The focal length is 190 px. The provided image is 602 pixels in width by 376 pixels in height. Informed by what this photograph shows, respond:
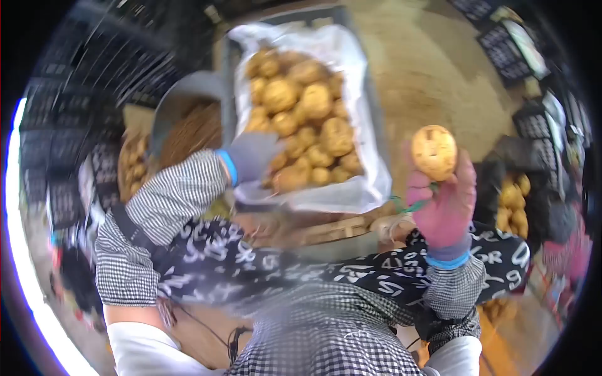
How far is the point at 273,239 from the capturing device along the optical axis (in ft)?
2.437

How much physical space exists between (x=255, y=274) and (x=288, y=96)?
0.396 m

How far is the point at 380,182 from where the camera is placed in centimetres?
33.6

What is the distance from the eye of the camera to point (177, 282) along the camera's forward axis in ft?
0.869

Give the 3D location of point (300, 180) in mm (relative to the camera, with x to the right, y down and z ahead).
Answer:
(-10, -27, 466)

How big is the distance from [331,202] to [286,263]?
179 mm

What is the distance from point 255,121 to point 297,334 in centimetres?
43.3

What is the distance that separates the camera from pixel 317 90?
0.415 m

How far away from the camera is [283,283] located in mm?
345

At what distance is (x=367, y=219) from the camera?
661 millimetres

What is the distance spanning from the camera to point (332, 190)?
357 mm

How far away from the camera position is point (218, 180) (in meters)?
0.251

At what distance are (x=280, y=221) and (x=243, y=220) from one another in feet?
0.559

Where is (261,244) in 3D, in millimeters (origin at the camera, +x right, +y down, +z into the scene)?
(-183, 222, 776)

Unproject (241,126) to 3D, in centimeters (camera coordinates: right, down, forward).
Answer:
(-14.8, -15.3, 42.0)

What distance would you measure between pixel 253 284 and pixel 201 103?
671mm

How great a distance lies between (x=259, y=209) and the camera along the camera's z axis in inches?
15.46
